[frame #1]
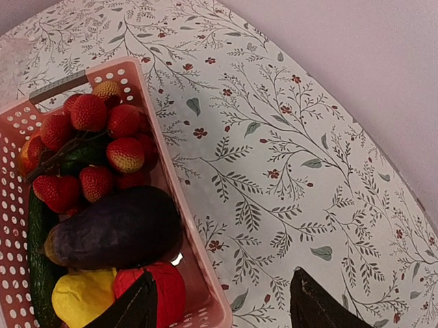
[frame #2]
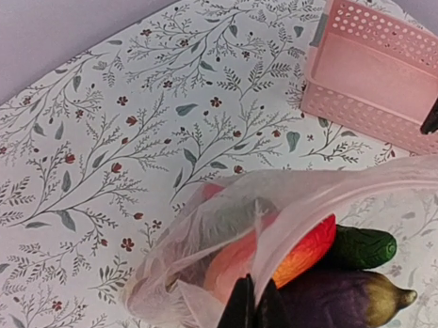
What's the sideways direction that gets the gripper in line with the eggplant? right
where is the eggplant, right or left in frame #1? left
